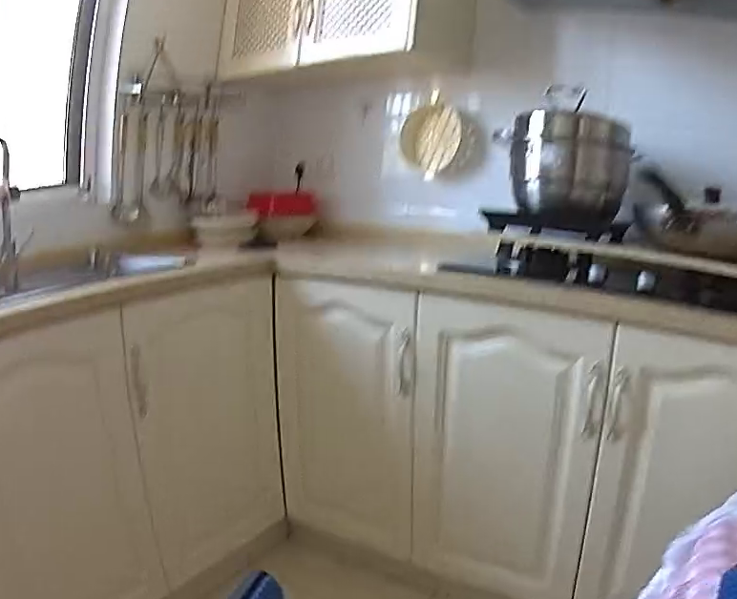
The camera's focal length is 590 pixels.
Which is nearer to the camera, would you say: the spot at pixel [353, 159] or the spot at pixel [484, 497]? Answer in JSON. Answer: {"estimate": "spot at pixel [484, 497]"}
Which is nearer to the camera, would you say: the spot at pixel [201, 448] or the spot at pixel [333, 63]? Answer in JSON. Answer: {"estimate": "spot at pixel [201, 448]"}
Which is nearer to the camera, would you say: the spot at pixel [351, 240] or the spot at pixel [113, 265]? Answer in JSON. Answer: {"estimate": "spot at pixel [113, 265]"}
